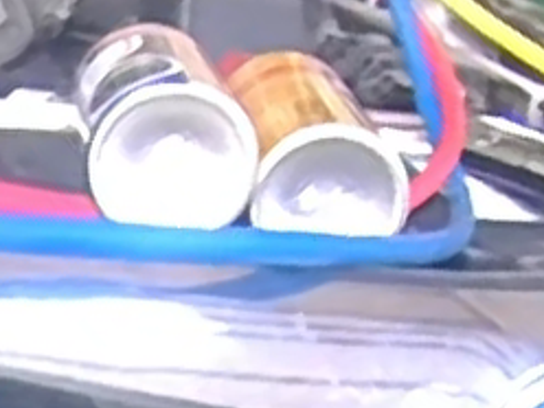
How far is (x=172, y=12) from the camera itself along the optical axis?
112.5cm

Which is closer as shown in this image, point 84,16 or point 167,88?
point 167,88

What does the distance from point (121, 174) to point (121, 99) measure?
0.98 inches

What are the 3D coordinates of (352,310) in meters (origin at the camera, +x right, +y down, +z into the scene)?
(0.026, 0.035, 0.451)

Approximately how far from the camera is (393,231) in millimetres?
486

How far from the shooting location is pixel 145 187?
45.5 cm

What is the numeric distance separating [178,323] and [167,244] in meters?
0.055

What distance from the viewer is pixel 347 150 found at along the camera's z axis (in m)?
0.476

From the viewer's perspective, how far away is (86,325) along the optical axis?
0.444 metres

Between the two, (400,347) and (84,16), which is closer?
(400,347)

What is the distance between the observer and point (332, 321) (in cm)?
44.4

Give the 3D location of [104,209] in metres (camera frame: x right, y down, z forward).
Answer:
(-0.056, 0.002, 0.456)

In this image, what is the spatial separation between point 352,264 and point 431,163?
0.790 ft

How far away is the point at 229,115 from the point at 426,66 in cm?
28.1

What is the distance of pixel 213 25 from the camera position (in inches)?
44.14

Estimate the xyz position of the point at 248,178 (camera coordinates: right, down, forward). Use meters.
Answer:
(-0.008, -0.009, 0.462)

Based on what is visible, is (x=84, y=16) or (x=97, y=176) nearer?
(x=97, y=176)

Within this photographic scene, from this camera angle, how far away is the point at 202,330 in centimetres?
44.5

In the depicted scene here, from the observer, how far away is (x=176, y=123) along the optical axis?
0.449 m

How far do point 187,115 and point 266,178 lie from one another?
0.134 ft
